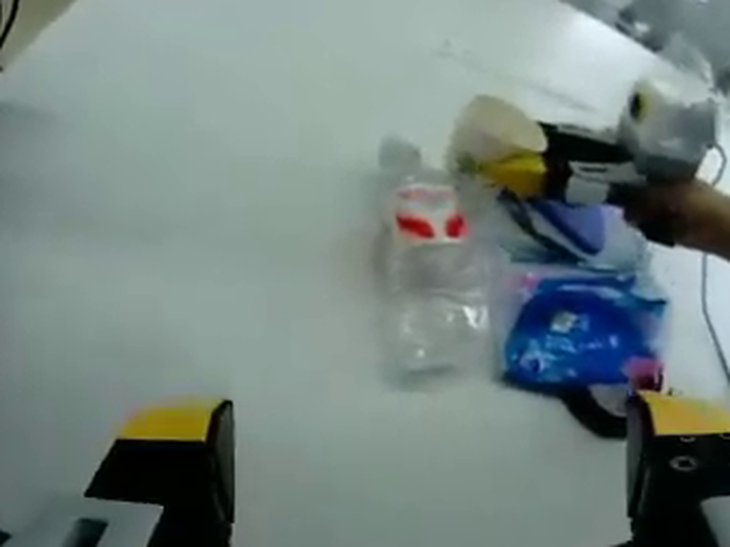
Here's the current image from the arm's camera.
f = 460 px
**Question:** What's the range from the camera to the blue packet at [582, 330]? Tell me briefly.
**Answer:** The blue packet at [582, 330] lies at roughly 31.0 centimetres from the camera.

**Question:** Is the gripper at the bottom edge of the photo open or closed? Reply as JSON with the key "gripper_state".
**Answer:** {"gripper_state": "open"}

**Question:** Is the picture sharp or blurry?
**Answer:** The picture is rather blurry.

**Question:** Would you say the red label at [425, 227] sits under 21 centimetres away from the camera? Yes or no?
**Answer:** no

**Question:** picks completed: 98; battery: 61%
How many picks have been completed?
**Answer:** 98 picks

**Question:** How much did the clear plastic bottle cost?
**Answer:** The photo doesn't show a price, so I can't tell what the bottle cost.

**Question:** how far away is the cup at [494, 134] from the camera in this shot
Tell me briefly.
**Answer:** The cup at [494, 134] is at a depth of 32.0 centimetres.

